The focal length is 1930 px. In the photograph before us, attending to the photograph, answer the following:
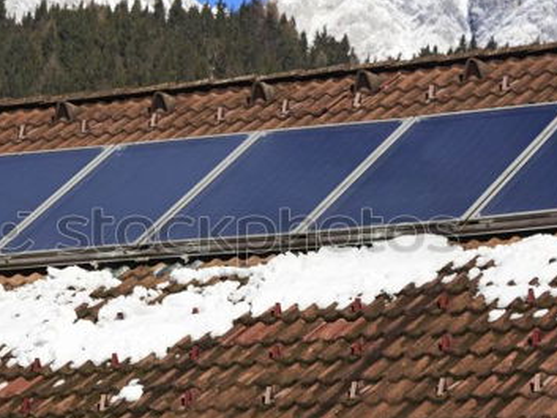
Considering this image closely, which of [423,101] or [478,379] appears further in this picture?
[423,101]

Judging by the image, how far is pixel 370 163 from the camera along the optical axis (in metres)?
16.5

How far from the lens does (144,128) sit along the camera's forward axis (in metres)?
18.7

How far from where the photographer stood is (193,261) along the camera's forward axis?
16138 mm

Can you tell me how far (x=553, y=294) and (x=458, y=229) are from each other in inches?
51.7

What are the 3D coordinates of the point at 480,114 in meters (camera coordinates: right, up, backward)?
(1.76, 0.83, -16.87)

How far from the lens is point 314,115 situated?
711 inches

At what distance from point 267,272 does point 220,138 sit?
8.36 ft

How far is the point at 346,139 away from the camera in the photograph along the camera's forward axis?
17129 mm

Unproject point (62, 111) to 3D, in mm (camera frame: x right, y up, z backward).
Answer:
(-2181, 988, -19398)

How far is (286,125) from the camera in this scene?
1804cm

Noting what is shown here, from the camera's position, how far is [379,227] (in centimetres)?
1556

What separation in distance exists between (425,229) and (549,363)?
92.7 inches

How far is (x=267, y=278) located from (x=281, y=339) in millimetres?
982

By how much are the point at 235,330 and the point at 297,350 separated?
726 millimetres

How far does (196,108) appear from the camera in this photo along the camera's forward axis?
1889 centimetres

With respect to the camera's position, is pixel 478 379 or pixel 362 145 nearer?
pixel 478 379

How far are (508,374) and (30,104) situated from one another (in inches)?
307

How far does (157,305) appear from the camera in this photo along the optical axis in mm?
15609

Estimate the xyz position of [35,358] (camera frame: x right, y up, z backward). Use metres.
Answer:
(-1.94, -1.20, -15.31)
